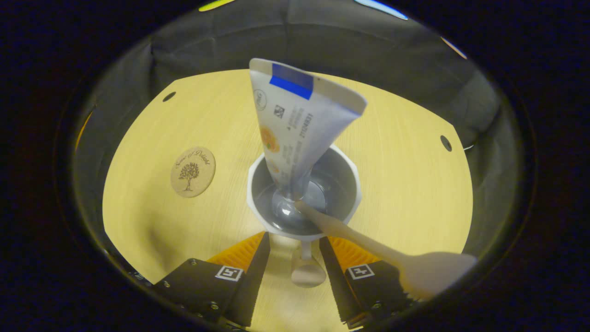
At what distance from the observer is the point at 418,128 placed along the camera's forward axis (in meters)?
0.244

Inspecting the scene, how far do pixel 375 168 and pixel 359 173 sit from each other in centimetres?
3.2

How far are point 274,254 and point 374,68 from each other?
57.4 cm

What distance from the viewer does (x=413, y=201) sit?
0.592 feet

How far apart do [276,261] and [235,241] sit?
0.198ft

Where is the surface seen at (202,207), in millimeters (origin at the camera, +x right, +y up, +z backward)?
(-135, -60, -175)

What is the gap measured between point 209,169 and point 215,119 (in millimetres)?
119

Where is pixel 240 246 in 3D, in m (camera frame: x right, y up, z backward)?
(-0.047, -0.073, -0.104)

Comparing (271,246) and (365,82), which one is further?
(365,82)

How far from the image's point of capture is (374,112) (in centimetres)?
25.2

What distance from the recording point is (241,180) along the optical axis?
0.636 ft

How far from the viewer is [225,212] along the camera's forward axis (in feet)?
0.576

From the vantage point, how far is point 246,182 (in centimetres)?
19.3

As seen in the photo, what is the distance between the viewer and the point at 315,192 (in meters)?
0.178

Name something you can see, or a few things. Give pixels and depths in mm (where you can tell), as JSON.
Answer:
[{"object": "cup", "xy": [303, 193]}, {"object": "worktop", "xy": [406, 184], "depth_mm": 192}]

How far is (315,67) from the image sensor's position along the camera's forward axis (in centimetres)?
37.6

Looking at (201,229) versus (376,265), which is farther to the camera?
(201,229)

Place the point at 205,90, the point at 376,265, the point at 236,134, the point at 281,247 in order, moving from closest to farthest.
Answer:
the point at 376,265
the point at 281,247
the point at 236,134
the point at 205,90
